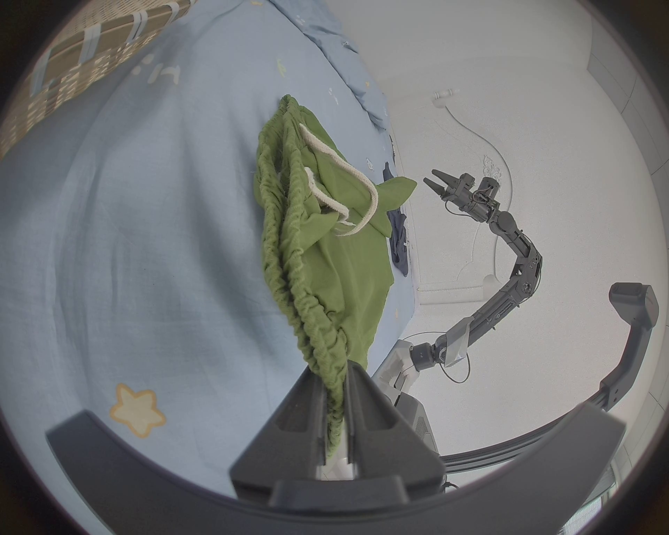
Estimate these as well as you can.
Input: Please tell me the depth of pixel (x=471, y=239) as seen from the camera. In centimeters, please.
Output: 79.9 cm.
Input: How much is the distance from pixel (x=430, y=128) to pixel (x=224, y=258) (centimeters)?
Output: 135.1 cm.
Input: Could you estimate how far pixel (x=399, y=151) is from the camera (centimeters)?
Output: 100.5 cm.
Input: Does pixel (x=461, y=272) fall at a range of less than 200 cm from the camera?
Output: Yes.
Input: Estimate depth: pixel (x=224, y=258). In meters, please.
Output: 0.129 m.
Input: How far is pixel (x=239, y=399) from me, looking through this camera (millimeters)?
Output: 117 mm.
